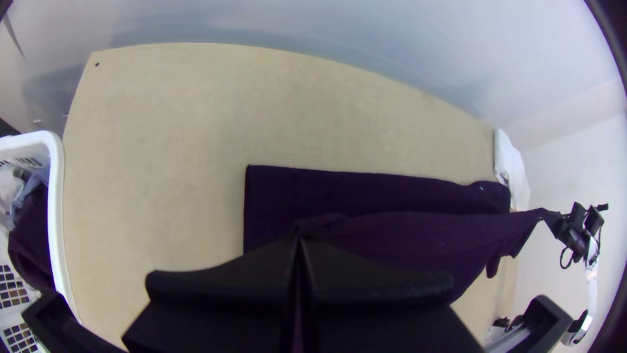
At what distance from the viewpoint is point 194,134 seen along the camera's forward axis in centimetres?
22.0

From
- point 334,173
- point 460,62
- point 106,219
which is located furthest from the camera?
point 460,62

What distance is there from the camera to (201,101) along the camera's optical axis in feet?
0.75

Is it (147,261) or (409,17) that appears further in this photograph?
(409,17)

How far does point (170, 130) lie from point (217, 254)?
0.460 feet

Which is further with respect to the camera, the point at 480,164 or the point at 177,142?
the point at 480,164

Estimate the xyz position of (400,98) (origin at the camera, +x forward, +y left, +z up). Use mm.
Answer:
(348, -181, 145)

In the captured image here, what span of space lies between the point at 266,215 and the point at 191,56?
8.60 inches

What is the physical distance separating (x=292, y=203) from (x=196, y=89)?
172 mm

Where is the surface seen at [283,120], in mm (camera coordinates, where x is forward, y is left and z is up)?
(260, 16, 71)

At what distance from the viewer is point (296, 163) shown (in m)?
0.26

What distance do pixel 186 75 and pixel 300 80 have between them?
14.7cm

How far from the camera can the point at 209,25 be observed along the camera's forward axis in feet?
1.06

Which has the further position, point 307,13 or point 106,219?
point 307,13

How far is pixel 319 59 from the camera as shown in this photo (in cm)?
29.9

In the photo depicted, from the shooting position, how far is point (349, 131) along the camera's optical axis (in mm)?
290

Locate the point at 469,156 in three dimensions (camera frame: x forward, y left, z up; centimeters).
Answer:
(41.4, -40.2, 5.7)

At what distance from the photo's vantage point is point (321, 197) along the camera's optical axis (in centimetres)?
23.9

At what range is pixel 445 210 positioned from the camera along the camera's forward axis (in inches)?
12.09

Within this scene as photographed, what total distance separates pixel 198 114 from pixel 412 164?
0.31 meters

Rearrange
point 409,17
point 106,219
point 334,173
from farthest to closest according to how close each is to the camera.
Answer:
point 409,17
point 334,173
point 106,219

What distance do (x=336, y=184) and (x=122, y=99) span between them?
10.90 inches

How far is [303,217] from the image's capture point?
0.748 feet
